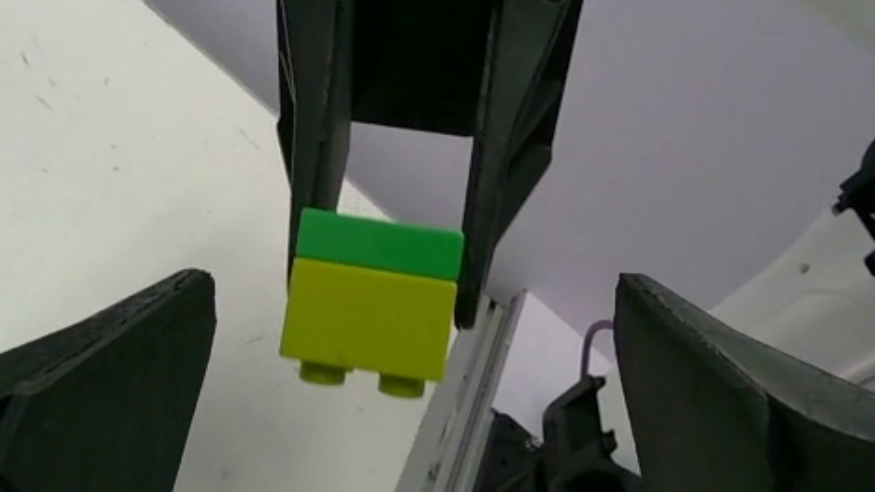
So how long's the green brick @ x=331, y=236? I need it in metres. -> 0.032
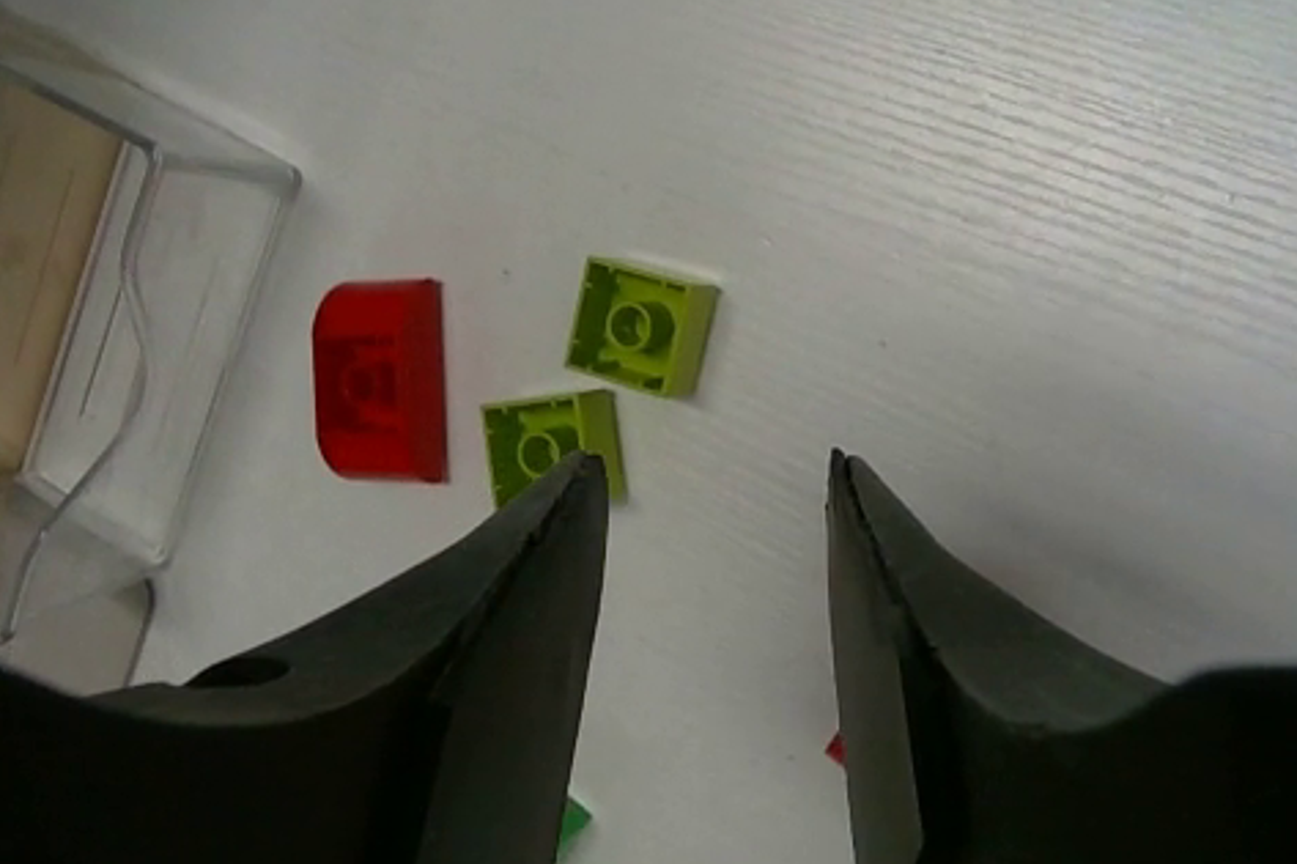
So how long's the binned red lego @ x=379, y=330? I need it in metres. -> 0.058
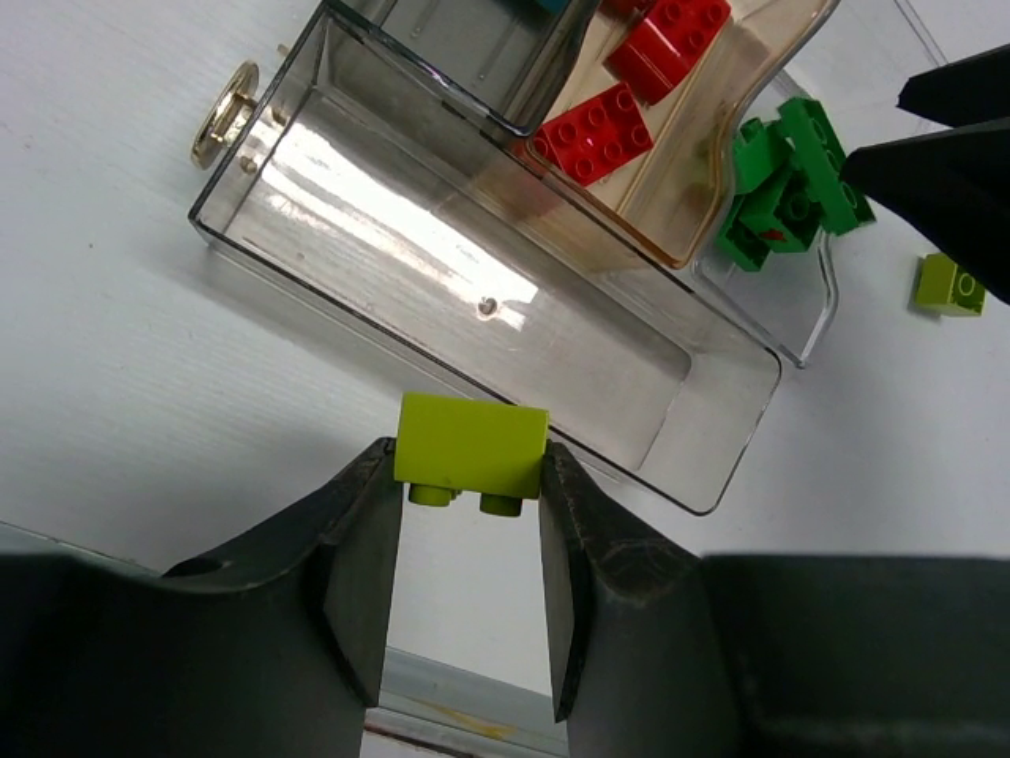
So how long's the lime-yellow lego @ x=458, y=446? I need it in metres. -> 0.031
